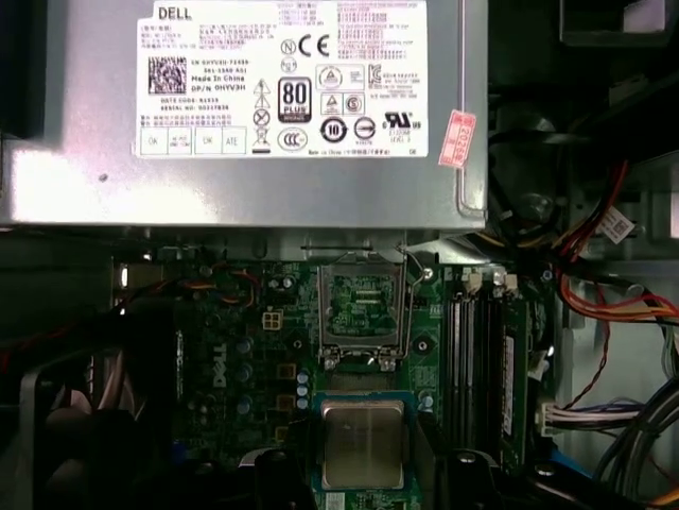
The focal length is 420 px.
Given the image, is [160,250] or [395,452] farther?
[160,250]

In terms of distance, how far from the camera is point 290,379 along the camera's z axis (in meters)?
0.25

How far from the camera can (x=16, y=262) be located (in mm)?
138

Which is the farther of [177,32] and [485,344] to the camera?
[485,344]

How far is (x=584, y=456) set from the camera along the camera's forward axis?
0.873 ft

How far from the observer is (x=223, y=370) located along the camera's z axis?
0.822 feet

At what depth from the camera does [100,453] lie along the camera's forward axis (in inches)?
5.71

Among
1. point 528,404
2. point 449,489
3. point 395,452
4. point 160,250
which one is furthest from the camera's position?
point 160,250

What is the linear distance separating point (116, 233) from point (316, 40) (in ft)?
0.30

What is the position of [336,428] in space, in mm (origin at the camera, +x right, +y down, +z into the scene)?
(-1, 61, 152)

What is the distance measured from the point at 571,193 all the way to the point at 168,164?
23.8 centimetres

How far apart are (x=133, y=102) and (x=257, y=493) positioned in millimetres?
102

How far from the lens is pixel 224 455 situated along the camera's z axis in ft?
0.82

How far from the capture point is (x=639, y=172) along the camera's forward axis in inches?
8.28

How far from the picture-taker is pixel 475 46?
111mm

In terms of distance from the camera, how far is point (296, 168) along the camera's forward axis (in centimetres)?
11.1

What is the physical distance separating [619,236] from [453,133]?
0.522 ft

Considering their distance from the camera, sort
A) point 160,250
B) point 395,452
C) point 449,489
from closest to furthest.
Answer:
point 449,489
point 395,452
point 160,250

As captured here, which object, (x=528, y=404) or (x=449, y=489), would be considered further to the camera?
(x=528, y=404)

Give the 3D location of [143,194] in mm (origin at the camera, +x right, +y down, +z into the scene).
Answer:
(-52, -17, 110)

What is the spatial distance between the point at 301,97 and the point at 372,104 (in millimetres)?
19

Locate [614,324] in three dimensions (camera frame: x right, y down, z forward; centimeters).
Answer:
(17.3, 4.1, 26.2)

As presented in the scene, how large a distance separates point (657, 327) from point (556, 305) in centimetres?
6.8
